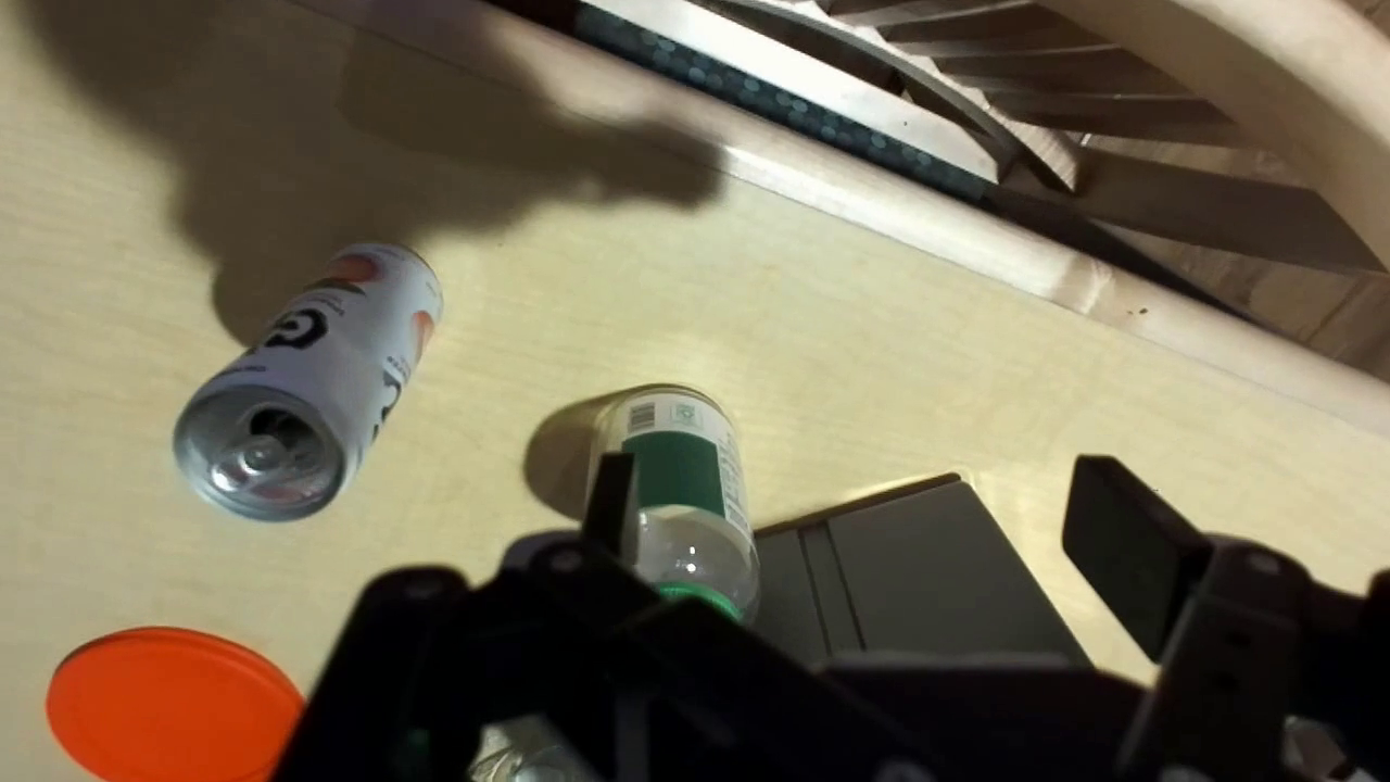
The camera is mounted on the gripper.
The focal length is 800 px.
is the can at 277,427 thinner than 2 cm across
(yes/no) No.
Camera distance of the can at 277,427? 26.7 cm.
